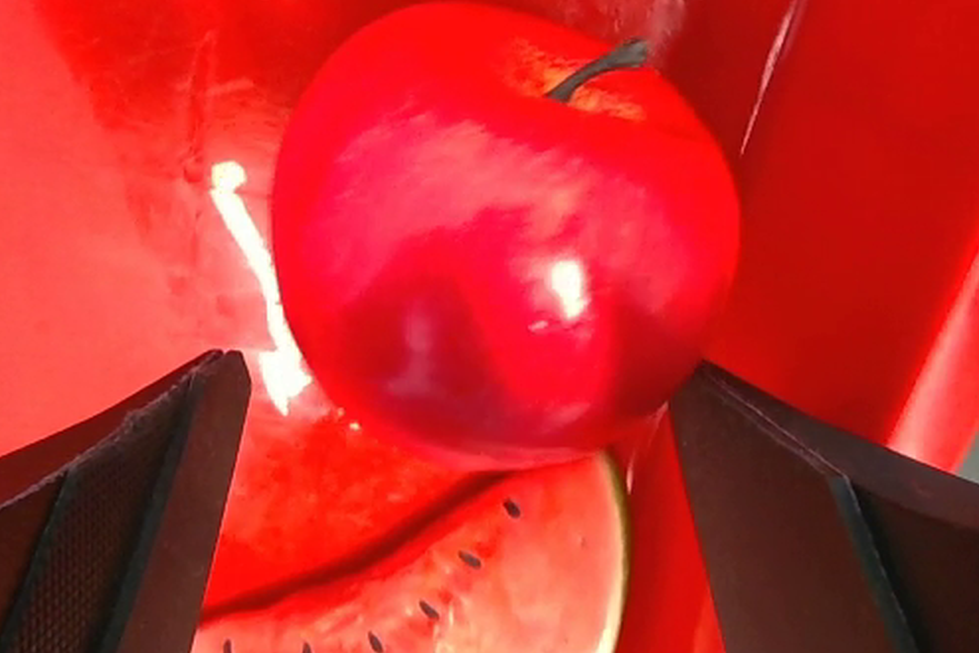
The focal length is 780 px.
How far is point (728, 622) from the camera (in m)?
0.118
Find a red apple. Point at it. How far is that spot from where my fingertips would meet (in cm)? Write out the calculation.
Where the fingertips would meet: pixel (457, 372), depth ≈ 14.9 cm
Red apple: pixel (505, 218), depth ≈ 11.6 cm
Ahead = object depth − fingertip depth = 11.6 − 14.9 = -3.3 cm
Right of the fingertips ≈ 0.8 cm
Down from the fingertips ≈ -2.7 cm
Total distance = √(ahead² + right² + down²) = √((-3.3)² + 0.8² + (-2.7)²) = 4.3 cm
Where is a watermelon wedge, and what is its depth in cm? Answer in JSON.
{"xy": [469, 640], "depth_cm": 19.5}
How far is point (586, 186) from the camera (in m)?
0.116
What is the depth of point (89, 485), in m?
0.088
